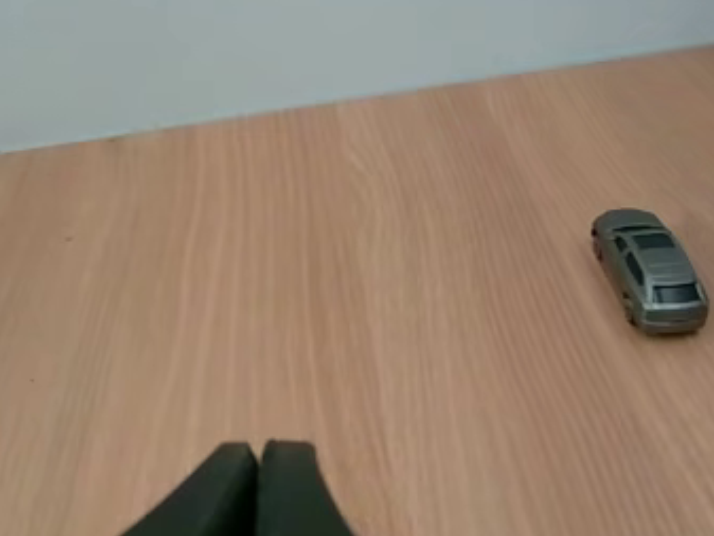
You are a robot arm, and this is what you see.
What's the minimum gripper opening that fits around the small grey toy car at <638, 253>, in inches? Somewhere near 1.1 inches.
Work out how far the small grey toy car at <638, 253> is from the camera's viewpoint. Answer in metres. That's 0.304 metres.
